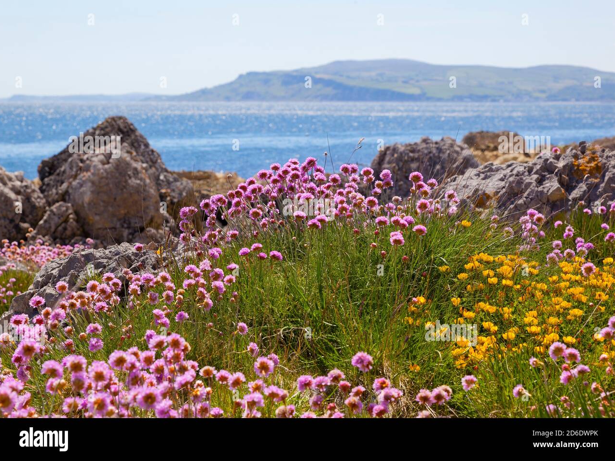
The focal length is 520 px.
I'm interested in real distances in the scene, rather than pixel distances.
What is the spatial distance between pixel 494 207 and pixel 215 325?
13.7 ft

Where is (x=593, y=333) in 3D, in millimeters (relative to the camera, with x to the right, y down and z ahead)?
(2349, 846, 4287)

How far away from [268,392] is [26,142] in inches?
3171

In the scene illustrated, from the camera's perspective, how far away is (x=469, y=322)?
4.46 m

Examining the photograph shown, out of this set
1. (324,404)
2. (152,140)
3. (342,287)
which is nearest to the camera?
(324,404)

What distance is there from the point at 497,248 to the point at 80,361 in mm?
4527

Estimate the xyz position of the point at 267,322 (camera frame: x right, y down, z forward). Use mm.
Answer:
(-331, 768, 4372)

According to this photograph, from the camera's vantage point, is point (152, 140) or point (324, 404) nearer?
point (324, 404)

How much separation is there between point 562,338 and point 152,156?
489 inches

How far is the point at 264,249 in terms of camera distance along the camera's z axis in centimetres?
537

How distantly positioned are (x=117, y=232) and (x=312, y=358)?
342 inches

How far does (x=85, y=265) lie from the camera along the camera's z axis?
231 inches

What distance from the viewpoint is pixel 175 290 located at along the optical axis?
4.89 metres

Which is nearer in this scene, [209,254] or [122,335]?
[122,335]

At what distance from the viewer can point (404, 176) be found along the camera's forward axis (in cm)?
1155

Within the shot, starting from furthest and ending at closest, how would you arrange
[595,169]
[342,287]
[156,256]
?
[595,169] > [156,256] > [342,287]

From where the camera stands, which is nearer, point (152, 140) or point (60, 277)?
point (60, 277)

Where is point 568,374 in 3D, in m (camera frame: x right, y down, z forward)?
(1.48, 0.82, 2.96)

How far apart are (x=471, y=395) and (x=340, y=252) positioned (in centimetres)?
180

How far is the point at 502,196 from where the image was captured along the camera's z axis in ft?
26.2

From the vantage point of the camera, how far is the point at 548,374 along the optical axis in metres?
3.58

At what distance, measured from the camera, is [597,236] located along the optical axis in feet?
23.6

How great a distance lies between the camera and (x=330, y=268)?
4605 millimetres
